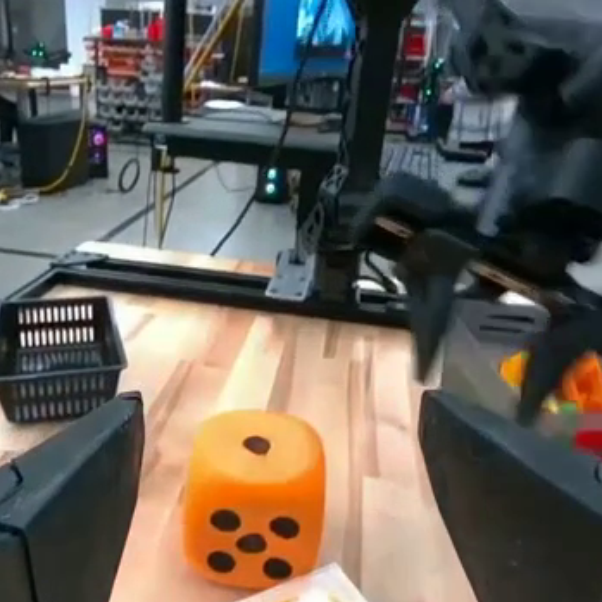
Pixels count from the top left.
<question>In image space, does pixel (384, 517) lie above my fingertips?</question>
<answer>No.</answer>
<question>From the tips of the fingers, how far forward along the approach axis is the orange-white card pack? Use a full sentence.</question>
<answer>The forward distance from the fingertips along the gripper's pointing direction to the orange-white card pack is 14.5 cm.</answer>
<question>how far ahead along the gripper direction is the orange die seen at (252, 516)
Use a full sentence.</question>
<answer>Along the gripper's pointing direction, the orange die seen at (252, 516) lies ahead of the fingertips by 15.6 cm.</answer>
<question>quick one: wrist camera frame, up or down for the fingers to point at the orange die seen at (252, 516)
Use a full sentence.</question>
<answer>From the wrist cam's viewpoint, getting the tool on the orange die seen at (252, 516) means going down.</answer>
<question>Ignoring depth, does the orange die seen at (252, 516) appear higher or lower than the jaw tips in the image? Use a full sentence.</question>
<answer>The orange die seen at (252, 516) is lower in the image.</answer>
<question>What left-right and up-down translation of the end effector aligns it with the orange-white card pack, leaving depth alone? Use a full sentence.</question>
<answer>The lateral and vertical move bringing the gripper in line with the orange-white card pack is 3.7 cm right and 20.0 cm down.</answer>
